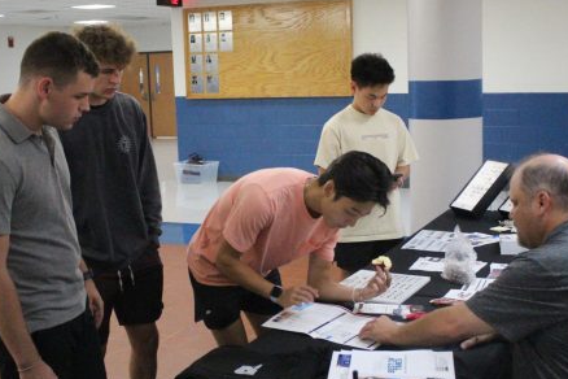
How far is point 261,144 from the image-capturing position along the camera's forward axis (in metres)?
9.74

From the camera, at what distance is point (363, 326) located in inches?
86.9

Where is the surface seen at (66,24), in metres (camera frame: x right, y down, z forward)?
(-4.41, -3.36, 14.71)

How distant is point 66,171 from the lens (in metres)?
2.19

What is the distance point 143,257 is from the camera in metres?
2.88

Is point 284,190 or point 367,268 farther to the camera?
point 367,268

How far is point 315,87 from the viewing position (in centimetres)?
925

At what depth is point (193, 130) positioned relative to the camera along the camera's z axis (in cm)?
1017

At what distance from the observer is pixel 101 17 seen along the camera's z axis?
44.2 ft

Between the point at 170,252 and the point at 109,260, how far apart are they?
143 inches

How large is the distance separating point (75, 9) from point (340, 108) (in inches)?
199

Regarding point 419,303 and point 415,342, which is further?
point 419,303

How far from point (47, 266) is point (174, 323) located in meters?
2.49

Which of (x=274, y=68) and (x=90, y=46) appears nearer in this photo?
(x=90, y=46)

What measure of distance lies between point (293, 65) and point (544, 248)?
769cm

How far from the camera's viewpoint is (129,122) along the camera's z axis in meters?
2.75

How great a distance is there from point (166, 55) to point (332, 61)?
7010mm

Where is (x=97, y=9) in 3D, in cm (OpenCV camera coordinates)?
(-303, -293, 1178)

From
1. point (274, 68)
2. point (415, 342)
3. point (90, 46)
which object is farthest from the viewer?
point (274, 68)

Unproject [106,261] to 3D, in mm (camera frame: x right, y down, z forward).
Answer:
(-652, 265, 2670)

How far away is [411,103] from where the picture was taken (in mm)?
5352

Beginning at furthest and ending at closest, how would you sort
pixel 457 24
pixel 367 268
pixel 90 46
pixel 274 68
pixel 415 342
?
pixel 274 68 → pixel 457 24 → pixel 367 268 → pixel 90 46 → pixel 415 342

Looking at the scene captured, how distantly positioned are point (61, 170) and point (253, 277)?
695mm
